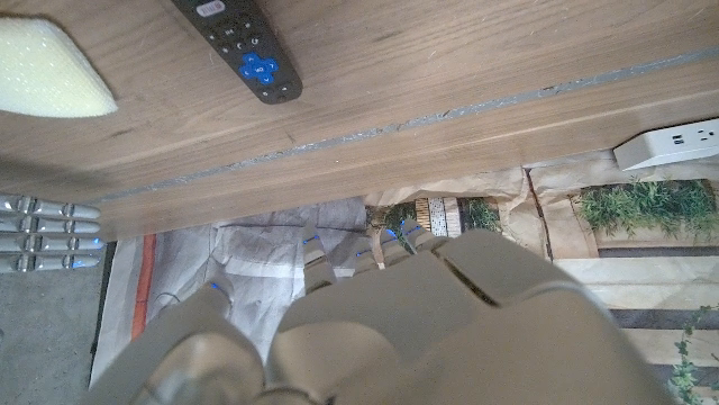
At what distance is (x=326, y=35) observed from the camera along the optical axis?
187mm

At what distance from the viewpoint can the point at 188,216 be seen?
578 mm

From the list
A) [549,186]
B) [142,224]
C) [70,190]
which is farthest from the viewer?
[142,224]

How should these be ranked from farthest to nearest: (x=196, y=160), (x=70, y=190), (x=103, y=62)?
1. (x=70, y=190)
2. (x=196, y=160)
3. (x=103, y=62)

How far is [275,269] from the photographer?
60.6 cm

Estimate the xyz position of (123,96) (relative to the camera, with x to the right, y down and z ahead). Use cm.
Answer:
(-20.1, -9.0, 21.9)

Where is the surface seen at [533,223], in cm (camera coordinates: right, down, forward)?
(34.6, 2.6, 48.6)

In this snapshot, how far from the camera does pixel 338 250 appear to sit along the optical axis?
583mm

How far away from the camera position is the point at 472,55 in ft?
0.735

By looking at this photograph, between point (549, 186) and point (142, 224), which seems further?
point (142, 224)

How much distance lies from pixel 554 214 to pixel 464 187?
16.6 cm

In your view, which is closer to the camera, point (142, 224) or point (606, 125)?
point (606, 125)

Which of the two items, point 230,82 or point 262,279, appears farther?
point 262,279

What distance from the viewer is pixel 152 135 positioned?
0.277 m

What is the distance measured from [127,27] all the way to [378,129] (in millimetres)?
239

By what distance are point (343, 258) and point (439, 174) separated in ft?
0.869

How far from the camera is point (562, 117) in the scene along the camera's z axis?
353 millimetres

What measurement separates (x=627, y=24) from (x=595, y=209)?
36.6cm

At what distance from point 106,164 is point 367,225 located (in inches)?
17.04

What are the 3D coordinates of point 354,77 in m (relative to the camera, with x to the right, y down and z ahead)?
(0.000, -0.110, 0.231)

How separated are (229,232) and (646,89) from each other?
0.787 metres

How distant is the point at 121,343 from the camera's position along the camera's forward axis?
2.147 feet

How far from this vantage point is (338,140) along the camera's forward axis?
33.5 cm
